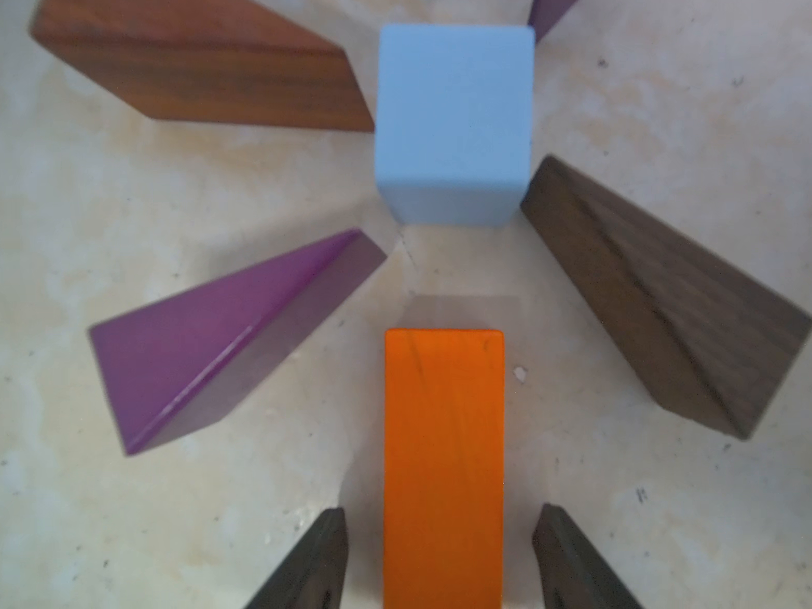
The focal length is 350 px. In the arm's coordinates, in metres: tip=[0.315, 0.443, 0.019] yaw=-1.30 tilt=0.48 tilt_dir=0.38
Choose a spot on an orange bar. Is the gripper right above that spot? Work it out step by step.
Orange bar: pixel (443, 510)
Where the gripper would land: (447, 516)
Gap right in the picture ≈ 0.000 m
Gap up in the picture ≈ 0.010 m
Picture right, in the arm's axes = (cos(yaw), sin(yaw)) = (cos(-1.30), sin(-1.30)) = (0.267, -0.964)
Picture up, in the arm's axes = (-sin(yaw), cos(yaw)) = (0.964, 0.267)
Move = gap right * picture right + gap up * picture up = 0.000 * (0.267, -0.964) + 0.010 * (0.964, 0.267) = (0.010, 0.003) m
New position = tip + move = (0.315, 0.443) + (0.010, 0.003) = (0.325, 0.446) m
Length of the move = sqrt(0.010^2 + 0.003^2) = 0.010 m
Lined up (within 0.02 m)? 0.010 < 0.02, so yes
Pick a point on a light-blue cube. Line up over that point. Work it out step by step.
Light-blue cube: pixel (457, 73)
Where the gripper would land: (447, 516)
Gap right in the picture ≈ 0.002 m
Gap up in the picture ≈ 0.096 m
Picture right, in the arm's axes = (cos(yaw), sin(yaw)) = (cos(-1.30), sin(-1.30)) = (0.267, -0.964)
Picture up, in the arm's axes = (-sin(yaw), cos(yaw)) = (0.964, 0.267)
Move = gap right * picture right + gap up * picture up = 0.002 * (0.267, -0.964) + 0.096 * (0.964, 0.267) = (0.093, 0.024) m
New position = tip + move = (0.315, 0.443) + (0.093, 0.024) = (0.408, 0.467) m
Length of the move = sqrt(0.093^2 + 0.024^2) = 0.096 m
Lined up to begin with (within 0.02 m)? 0.096 >= 0.02, so no
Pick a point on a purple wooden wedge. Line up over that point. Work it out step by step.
Purple wooden wedge: pixel (183, 355)
Where the gripper would land: (447, 516)
Gap right in the picture ≈ -0.054 m
Gap up in the picture ≈ 0.042 m
Picture right, in the arm's axes = (cos(yaw), sin(yaw)) = (cos(-1.30), sin(-1.30)) = (0.267, -0.964)
Picture up, in the arm's axes = (-sin(yaw), cos(yaw)) = (0.964, 0.267)
Move = gap right * picture right + gap up * picture up = -0.054 * (0.267, -0.964) + 0.042 * (0.964, 0.267) = (0.026, 0.063) m
New position = tip + move = (0.315, 0.443) + (0.026, 0.063) = (0.341, 0.506) m
Length of the move = sqrt(0.026^2 + 0.063^2) = 0.068 m
Lined up to begin with (within 0.02 m)? 0.068 >= 0.02, so no
